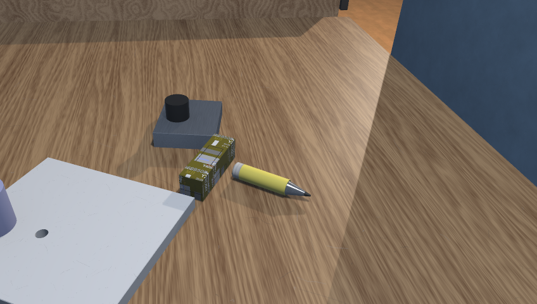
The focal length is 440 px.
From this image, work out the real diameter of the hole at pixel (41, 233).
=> Roughly 1.1 centimeters.
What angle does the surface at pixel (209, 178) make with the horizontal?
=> Roughly 89°.
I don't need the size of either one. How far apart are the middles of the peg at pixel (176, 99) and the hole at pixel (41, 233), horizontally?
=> Roughly 21.5 centimeters.
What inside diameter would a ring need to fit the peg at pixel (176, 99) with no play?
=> Roughly 2.9 centimeters.
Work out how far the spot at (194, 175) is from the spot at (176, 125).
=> Roughly 11.1 centimeters.
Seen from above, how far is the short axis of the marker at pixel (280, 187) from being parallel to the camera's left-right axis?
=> Roughly 67°.
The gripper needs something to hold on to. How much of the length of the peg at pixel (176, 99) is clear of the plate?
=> Roughly 2.4 centimeters.
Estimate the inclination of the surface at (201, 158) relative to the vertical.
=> Roughly 90°.
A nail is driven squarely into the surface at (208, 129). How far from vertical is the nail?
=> Roughly 0°.
